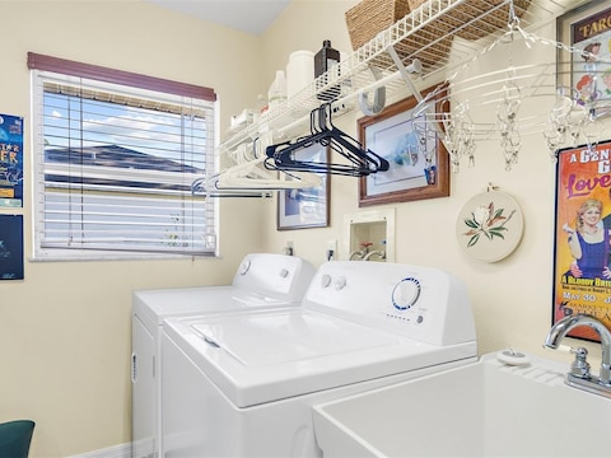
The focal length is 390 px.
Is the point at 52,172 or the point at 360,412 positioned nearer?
the point at 360,412

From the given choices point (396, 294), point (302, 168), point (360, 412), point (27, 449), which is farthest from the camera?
point (27, 449)

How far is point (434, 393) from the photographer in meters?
1.00

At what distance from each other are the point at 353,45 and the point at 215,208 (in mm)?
1441

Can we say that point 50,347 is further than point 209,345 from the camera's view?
Yes

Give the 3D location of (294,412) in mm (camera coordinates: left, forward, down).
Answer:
(23, 844, 396)

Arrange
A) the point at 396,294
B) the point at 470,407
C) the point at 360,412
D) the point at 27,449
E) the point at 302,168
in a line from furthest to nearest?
the point at 27,449, the point at 302,168, the point at 396,294, the point at 470,407, the point at 360,412

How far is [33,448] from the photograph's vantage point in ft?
6.56

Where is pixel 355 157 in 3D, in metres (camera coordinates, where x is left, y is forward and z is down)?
(-0.20, 1.57, -0.29)

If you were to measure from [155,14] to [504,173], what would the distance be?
86.3 inches

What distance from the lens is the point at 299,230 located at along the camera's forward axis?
2207mm

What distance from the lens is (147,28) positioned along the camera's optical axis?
2.31 metres

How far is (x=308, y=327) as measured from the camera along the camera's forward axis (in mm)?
1315

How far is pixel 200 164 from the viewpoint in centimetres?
250

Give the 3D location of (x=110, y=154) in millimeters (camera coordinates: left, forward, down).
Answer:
(1126, 2251, -429)

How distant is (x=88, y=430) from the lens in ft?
6.95

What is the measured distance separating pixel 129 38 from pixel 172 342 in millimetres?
1855

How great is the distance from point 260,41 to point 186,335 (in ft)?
7.20

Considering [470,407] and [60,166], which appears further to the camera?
[60,166]

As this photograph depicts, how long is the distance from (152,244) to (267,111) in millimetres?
1103

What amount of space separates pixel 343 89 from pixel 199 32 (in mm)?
1425

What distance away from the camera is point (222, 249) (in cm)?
251

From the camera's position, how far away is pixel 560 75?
104 centimetres
